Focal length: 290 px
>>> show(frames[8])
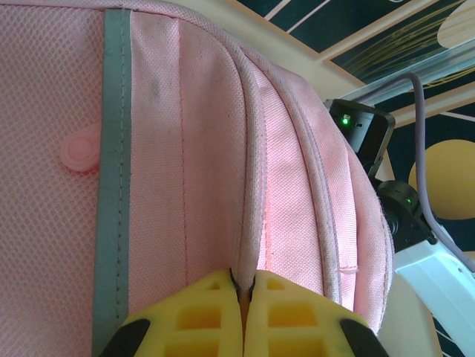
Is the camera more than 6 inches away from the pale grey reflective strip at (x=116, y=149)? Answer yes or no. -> No.
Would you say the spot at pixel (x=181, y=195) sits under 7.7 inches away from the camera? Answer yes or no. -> Yes.
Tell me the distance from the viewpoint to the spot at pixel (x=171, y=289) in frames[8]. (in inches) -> 3.9
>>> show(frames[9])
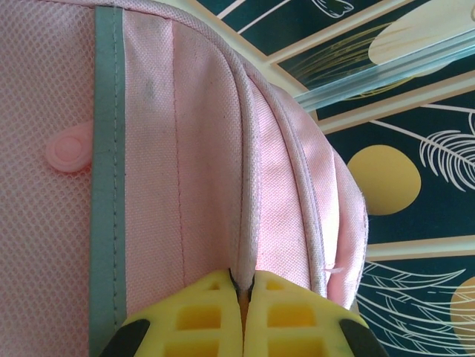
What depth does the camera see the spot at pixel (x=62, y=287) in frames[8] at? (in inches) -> 3.6
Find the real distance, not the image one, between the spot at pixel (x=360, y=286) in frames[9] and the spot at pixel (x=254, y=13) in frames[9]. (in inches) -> 26.5
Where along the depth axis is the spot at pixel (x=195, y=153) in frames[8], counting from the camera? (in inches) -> 4.5
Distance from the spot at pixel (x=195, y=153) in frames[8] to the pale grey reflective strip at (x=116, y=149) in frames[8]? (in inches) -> 1.1
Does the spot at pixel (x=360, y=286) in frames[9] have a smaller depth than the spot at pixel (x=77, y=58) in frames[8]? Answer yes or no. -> No.
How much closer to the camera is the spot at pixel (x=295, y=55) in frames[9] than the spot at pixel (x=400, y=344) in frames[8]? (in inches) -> 3.9
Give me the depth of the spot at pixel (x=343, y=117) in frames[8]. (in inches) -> 12.2
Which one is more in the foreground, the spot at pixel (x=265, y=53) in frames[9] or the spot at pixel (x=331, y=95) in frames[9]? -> spot at pixel (x=265, y=53) in frames[9]
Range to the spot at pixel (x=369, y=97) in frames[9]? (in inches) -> 29.6
